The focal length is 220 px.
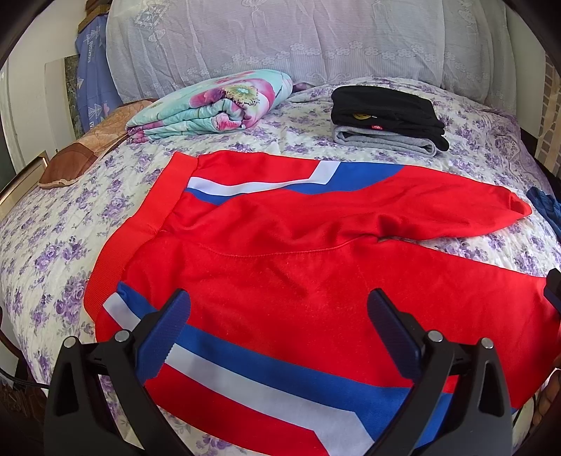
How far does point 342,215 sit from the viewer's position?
0.718ft

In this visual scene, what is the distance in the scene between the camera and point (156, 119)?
47.1cm

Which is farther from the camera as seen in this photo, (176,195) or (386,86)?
(386,86)

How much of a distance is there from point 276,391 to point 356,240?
14.0 centimetres

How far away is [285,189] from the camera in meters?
0.251

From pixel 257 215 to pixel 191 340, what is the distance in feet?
0.425

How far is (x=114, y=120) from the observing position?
548 millimetres

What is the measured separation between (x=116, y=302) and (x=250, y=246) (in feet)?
0.411

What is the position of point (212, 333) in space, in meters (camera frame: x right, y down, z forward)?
(-0.043, 0.066, 0.124)

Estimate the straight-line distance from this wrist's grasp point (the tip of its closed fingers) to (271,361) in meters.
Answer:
0.047

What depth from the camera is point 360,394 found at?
0.091 meters

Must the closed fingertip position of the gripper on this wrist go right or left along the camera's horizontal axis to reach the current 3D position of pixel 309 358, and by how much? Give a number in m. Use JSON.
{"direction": "right", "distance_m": 0.019}

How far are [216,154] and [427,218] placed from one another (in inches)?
10.84

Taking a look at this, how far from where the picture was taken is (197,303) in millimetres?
137

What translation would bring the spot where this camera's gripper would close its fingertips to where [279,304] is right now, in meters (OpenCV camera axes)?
(0.001, 0.018, 0.018)

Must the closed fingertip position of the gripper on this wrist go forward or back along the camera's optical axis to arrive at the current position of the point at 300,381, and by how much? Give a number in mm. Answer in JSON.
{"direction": "back", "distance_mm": 29}

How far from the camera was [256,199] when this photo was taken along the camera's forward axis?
0.223m

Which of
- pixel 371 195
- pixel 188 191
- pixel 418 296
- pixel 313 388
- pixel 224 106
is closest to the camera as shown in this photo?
pixel 313 388

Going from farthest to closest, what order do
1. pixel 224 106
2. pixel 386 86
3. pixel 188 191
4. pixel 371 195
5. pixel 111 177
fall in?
pixel 386 86
pixel 224 106
pixel 111 177
pixel 371 195
pixel 188 191

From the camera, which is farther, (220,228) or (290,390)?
(220,228)

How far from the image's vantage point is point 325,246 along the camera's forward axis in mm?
183

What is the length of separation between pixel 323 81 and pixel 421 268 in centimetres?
78.5

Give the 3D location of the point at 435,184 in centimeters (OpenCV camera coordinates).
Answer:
(23.6, -7.0, 25.6)

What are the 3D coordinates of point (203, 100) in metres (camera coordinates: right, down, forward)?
(-0.178, -0.310, 0.422)

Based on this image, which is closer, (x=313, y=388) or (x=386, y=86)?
(x=313, y=388)

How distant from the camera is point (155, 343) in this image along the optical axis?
0.069 meters

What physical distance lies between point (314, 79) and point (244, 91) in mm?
417
